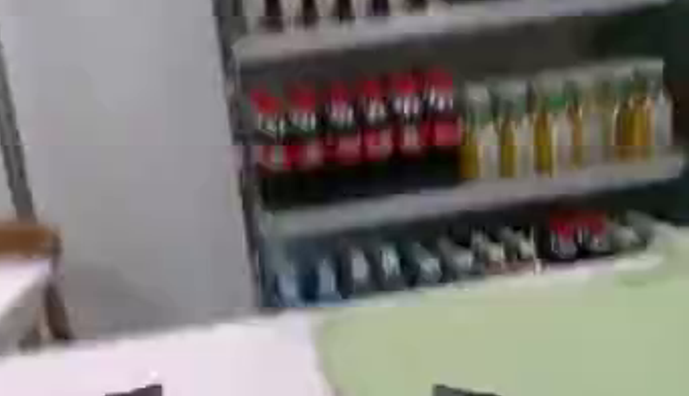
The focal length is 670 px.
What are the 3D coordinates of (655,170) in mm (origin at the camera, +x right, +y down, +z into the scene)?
(636, -53, 1470)

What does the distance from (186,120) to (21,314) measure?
1.086 m

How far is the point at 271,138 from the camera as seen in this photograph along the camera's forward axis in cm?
135.2

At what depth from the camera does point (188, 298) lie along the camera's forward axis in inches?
76.35

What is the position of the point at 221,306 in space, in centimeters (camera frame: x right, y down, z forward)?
(-37.1, 32.4, 195.6)

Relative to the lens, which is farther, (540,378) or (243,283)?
(243,283)

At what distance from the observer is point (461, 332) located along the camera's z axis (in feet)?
1.836

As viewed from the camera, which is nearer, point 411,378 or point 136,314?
point 411,378

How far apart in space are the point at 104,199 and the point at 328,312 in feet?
4.602

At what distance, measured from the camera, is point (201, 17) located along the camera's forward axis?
1.798m

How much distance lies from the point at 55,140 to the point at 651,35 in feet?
4.925

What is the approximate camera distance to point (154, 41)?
5.888 feet

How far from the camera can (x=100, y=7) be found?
1.764 metres

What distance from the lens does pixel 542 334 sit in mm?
541

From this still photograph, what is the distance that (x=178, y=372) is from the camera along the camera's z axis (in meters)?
0.531

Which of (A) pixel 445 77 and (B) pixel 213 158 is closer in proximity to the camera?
(A) pixel 445 77

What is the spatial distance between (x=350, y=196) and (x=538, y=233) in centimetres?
45.1
